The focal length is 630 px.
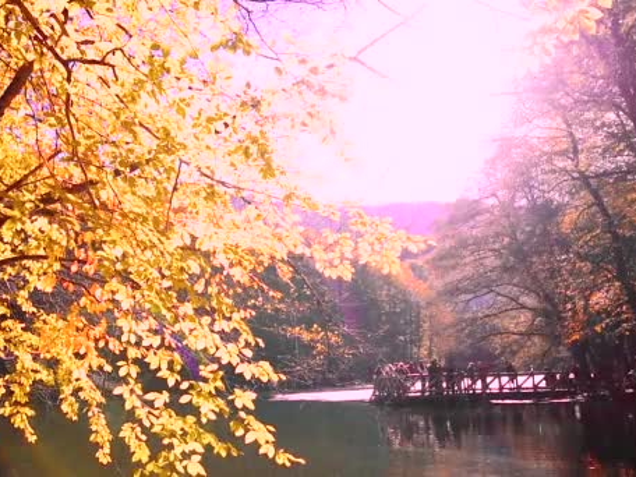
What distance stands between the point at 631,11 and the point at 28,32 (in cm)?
2153

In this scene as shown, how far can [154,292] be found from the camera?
14.0 ft

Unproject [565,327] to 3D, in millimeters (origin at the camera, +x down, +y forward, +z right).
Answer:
(3834, 27923, 10681)

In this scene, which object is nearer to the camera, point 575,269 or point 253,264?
point 253,264

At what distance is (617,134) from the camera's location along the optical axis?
73.0ft

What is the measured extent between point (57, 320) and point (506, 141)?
83.1ft

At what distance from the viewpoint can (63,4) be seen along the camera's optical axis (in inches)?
126

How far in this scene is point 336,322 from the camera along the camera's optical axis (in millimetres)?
5718

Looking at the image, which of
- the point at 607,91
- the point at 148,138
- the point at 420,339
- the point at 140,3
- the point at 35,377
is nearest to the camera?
the point at 140,3

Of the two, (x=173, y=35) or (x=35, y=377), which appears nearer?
(x=173, y=35)

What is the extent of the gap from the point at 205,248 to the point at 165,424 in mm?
1471

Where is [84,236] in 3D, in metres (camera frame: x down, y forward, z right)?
(-0.01, 3.99, -1.52)

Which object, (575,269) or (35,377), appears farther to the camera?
(575,269)

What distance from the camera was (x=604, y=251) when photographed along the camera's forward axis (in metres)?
23.9

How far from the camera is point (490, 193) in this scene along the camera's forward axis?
3614 centimetres

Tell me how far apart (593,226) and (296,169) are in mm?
22496

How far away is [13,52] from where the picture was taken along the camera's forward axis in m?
3.80

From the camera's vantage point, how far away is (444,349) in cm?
3997

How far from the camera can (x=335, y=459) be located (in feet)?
67.4

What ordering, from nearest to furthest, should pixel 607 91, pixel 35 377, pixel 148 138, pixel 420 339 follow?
pixel 148 138
pixel 35 377
pixel 607 91
pixel 420 339

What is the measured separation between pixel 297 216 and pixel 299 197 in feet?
1.66

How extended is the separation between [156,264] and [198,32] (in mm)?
1856

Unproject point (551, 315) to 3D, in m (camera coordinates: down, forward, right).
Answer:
(3.82, 31.80, 11.49)
